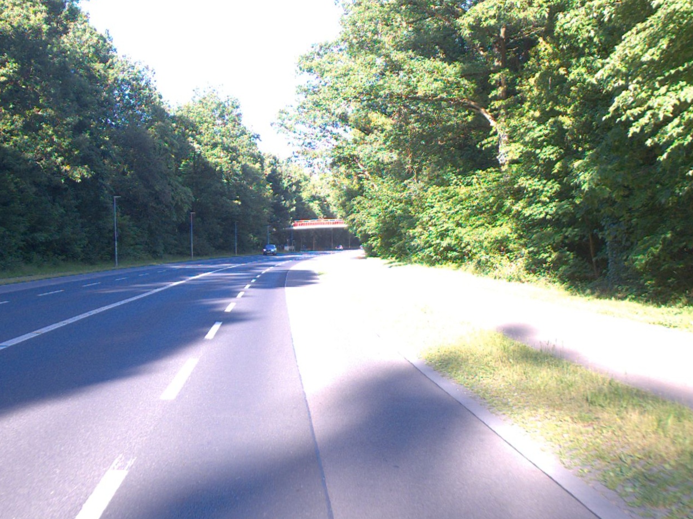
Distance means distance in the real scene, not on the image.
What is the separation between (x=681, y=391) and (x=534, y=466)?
12.4 feet

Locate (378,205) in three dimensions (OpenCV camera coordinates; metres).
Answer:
(2.42, -3.92, 68.13)

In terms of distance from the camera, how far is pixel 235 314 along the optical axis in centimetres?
2003

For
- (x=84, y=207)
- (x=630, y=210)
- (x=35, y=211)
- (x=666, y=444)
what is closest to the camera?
(x=666, y=444)

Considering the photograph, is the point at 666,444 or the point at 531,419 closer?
the point at 666,444

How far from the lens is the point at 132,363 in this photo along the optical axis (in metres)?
11.7

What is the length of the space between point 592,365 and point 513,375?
1.59 metres

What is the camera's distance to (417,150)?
47.4 metres

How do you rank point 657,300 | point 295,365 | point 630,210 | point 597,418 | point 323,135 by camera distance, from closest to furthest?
point 597,418
point 295,365
point 657,300
point 630,210
point 323,135

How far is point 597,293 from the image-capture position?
25.5m

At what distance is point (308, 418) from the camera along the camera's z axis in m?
8.11

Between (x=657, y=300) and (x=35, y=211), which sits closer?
(x=657, y=300)

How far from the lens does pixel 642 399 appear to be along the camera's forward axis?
8.87 meters

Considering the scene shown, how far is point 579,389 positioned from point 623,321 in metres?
8.68

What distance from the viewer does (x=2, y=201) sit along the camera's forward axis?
162 feet

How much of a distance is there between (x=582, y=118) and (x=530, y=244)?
9914 mm

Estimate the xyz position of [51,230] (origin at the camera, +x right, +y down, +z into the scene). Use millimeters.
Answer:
(-19880, -1824, 58973)

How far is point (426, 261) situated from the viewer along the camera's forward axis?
181 ft

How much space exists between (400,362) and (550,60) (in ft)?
53.3

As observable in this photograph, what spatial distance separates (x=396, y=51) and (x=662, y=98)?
1169 inches

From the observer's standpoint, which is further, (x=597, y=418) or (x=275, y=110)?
(x=275, y=110)

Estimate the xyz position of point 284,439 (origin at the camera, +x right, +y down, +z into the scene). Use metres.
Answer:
(-0.49, 1.37, 7.10)

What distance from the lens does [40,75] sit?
45968mm
